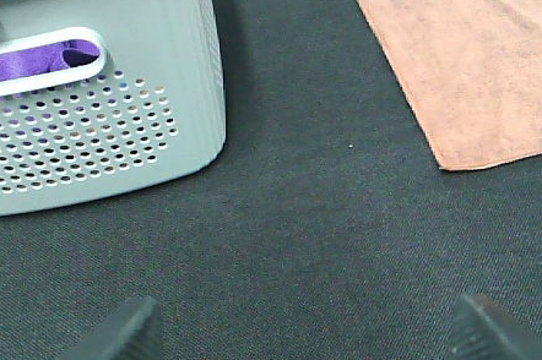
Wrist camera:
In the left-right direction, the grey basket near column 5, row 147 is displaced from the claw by 19 centimetres to the left.
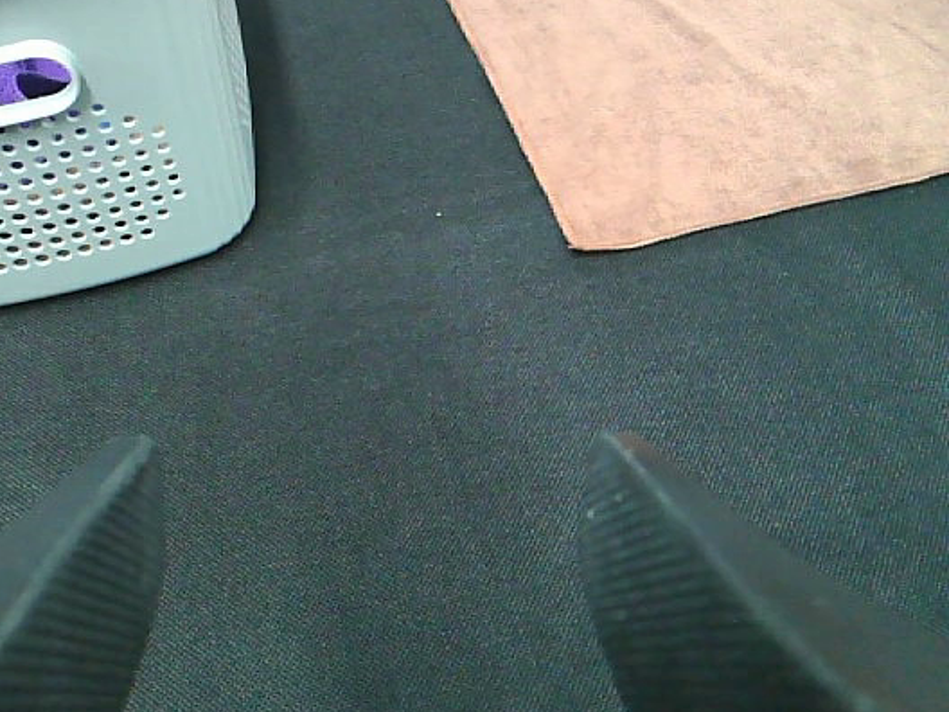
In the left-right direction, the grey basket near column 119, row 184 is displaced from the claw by 11 centimetres to the left.
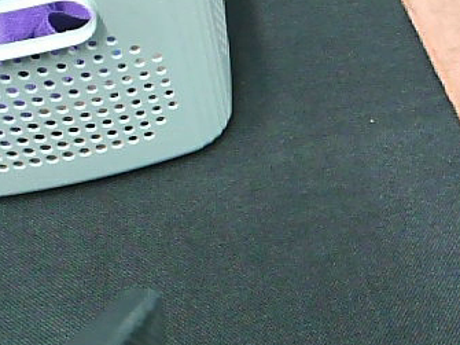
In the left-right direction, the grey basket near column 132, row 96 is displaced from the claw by 11 centimetres to the left.
